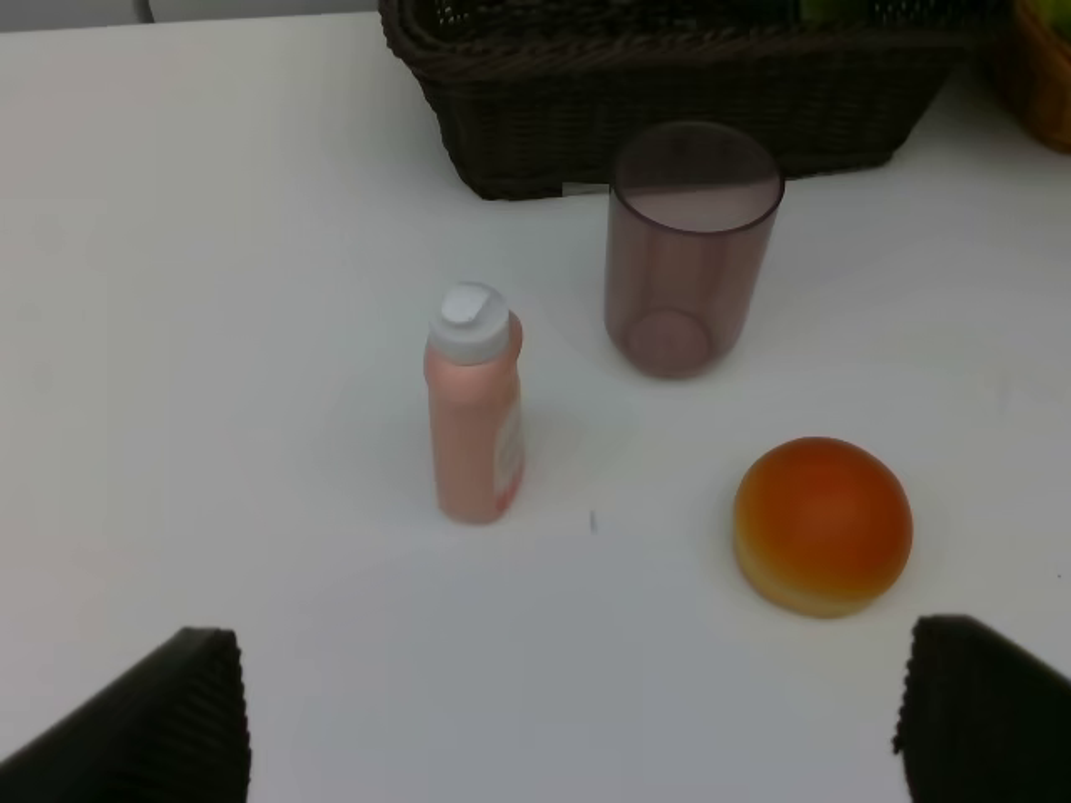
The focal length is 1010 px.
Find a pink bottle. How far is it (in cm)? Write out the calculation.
Position in the image: (476, 410)
Endpoints: (428, 404), (518, 401)
Span in pixels = sqrt((518 - 428)^2 + (404 - 401)^2) = 90 px
Real span ≈ 3.3 cm
Distance = focal length * real span / span in pixels = 1010 * 3.3 / 90 = 37.0 cm
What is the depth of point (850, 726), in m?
0.37
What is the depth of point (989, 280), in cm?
50.9
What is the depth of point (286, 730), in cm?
36.6
